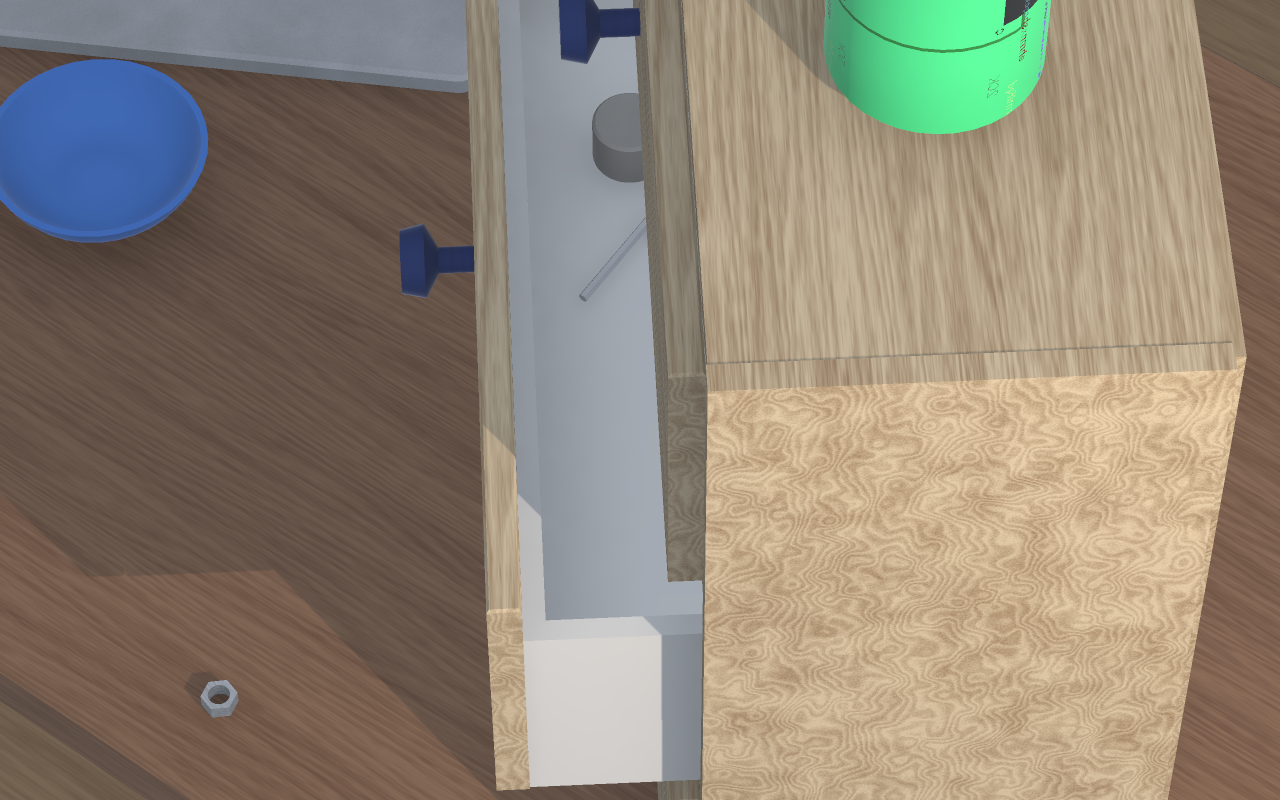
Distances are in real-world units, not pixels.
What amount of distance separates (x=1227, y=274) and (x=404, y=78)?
64.3 centimetres

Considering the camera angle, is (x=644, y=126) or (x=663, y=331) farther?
(x=644, y=126)

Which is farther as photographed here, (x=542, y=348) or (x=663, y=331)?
(x=542, y=348)

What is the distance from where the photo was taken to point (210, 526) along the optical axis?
1.926 meters

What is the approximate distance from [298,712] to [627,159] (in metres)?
0.260

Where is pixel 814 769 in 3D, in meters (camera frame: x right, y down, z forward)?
(0.062, 0.130, 1.653)

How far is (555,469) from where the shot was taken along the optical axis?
1.762 m

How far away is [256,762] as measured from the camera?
1.862 meters

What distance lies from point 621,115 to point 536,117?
0.044m

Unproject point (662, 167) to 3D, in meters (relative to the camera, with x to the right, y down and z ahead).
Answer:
(0.007, -0.076, 1.522)

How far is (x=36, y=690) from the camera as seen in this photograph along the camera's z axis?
188.2 cm

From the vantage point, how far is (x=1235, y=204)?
2.017 m

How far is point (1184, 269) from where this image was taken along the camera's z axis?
1.483 metres

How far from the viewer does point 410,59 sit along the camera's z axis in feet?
6.723

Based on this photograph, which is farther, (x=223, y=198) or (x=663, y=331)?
(x=223, y=198)

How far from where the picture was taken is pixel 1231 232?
2.009m

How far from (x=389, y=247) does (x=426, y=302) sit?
33 mm

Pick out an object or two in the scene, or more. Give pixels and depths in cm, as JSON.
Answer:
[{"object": "cylinder", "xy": [618, 138], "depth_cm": 182.4}]
